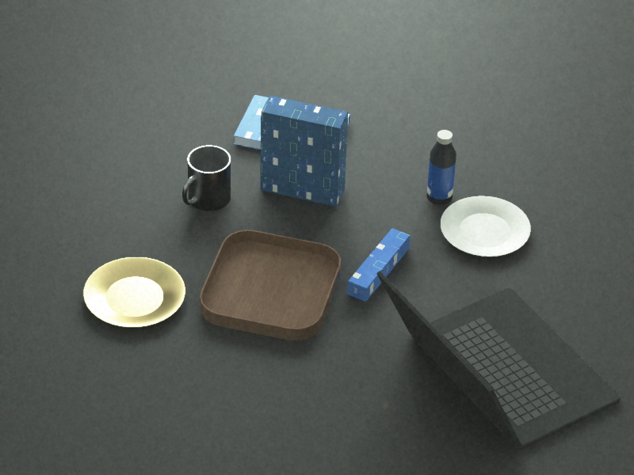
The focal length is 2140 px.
Is the camera more than 3 meters away from the bottle at (441,169)?
a: Yes
b: No
a: Yes
please estimate depth for pixel (26,119)
a: 4.5 meters
b: 2.7 meters
a: 4.5 meters
From this vantage point, how far off is the mug at (208,178)?
a: 4.3 meters
b: 2.0 meters
a: 4.3 meters
Estimate the distance between the camera and the plate at (485,226).
a: 4.3 meters
b: 2.1 meters
a: 4.3 meters
